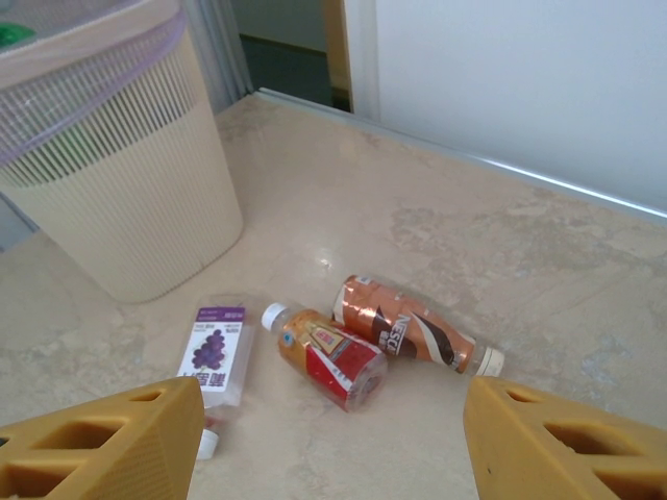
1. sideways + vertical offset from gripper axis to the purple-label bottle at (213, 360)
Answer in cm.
The gripper should go 11.7cm left and 20.3cm down.
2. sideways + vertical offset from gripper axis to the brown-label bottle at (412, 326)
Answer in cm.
It's 7.2cm right and 16.5cm down in the gripper's frame.
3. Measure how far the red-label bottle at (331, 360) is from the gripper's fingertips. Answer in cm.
That's about 27.5cm.
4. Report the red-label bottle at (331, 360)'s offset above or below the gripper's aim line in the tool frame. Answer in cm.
The TCP, moving up or down in the gripper's own frame to center on the red-label bottle at (331, 360), needs to go 17.9cm down.
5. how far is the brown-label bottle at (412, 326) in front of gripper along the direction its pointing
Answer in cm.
24.0cm or so.
